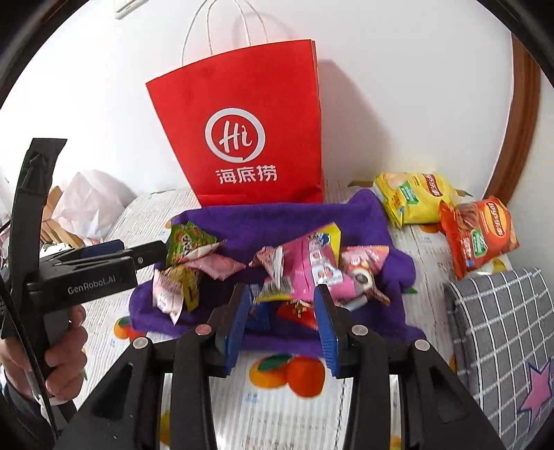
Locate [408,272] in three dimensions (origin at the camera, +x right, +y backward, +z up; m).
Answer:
(0.150, -0.218, -0.043)

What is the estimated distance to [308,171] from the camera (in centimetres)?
29.0

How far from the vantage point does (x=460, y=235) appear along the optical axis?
9.20 inches

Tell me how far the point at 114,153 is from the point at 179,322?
1.654 ft

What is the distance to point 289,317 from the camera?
24.0cm

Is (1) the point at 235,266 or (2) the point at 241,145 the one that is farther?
(1) the point at 235,266

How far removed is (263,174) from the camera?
30.2 cm

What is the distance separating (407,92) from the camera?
0.263 m

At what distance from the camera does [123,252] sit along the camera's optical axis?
4.96 inches

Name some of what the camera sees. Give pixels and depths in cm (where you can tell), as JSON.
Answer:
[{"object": "tablecloth", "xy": [145, 215], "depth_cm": 43.4}, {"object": "bag", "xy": [249, 131], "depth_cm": 25.0}, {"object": "snacks", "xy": [301, 273], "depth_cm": 21.1}, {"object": "towel", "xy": [312, 225]}]

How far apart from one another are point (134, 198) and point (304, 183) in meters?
0.532

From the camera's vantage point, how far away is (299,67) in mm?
181

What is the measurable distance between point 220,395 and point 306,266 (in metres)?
0.182

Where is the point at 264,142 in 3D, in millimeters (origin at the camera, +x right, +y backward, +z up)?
(-22, -261, 122)

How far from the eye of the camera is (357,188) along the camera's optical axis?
395mm

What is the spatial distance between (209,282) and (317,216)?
188 millimetres

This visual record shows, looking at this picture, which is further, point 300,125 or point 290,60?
point 300,125

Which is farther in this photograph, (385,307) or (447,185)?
(447,185)
